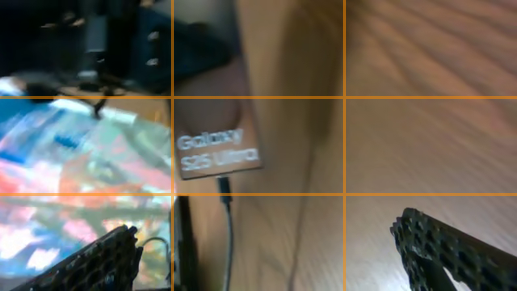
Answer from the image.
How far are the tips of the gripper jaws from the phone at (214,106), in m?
0.151 meters
